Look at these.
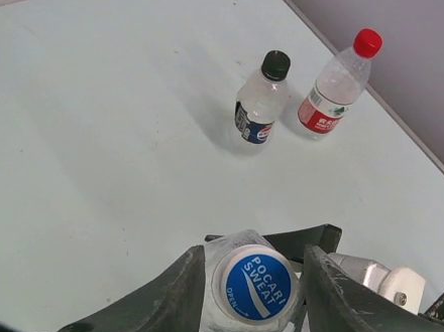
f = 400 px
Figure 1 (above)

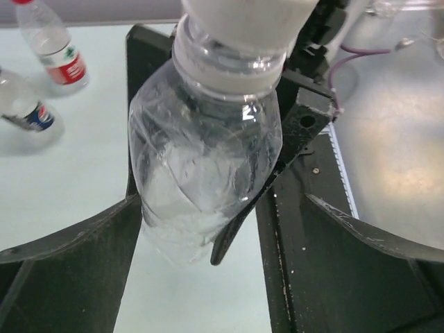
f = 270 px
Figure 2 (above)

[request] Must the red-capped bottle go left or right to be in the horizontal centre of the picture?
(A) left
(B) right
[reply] B
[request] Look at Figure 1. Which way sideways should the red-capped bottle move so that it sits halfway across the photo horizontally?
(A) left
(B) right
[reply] A
